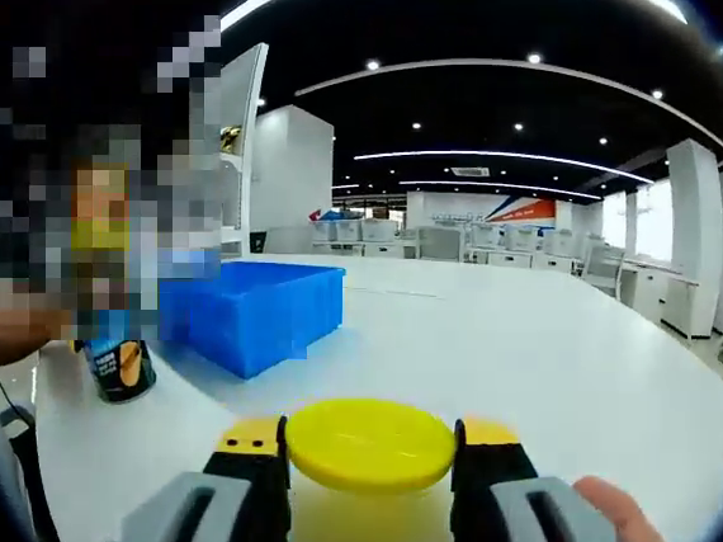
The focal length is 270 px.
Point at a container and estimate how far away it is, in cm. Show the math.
Pixel: (378, 231)
Opposite edges: (362, 230), (396, 230)
Size in the image = 396 - 362 = 34 px
Physical size ~ 34.7 cm
Distance = focal length * physical size / size in the image = 270 * 34.7 / 34 = 275.6 cm
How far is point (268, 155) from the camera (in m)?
2.698
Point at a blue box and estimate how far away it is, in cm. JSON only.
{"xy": [255, 317], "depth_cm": 19.9}
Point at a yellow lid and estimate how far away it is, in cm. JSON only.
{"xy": [350, 444], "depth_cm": 8.3}
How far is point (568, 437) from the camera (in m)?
0.119
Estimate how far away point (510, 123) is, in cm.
315.7
